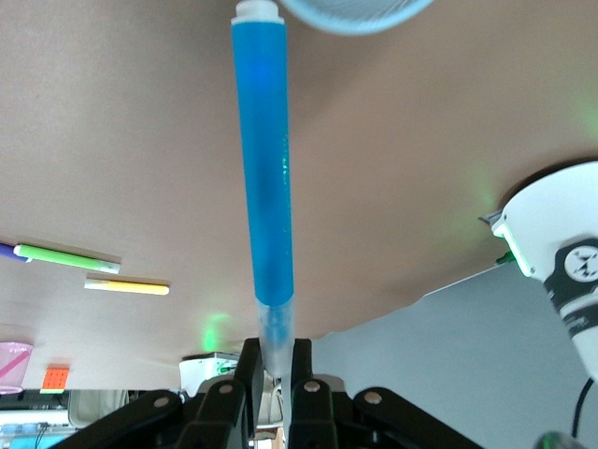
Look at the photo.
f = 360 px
Question: What's the distance to pixel (561,235) from the camera position?
Answer: 40.9 centimeters or so.

Question: blue marker visible?
Answer: Yep.

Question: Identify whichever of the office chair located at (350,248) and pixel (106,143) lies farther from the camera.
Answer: The camera can't see the office chair from here.

Question: How much distance separates the camera from pixel (234,161)?
Answer: Maybe 37.7 centimeters.

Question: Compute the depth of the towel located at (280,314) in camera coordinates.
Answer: No towel in view, so I can't say.

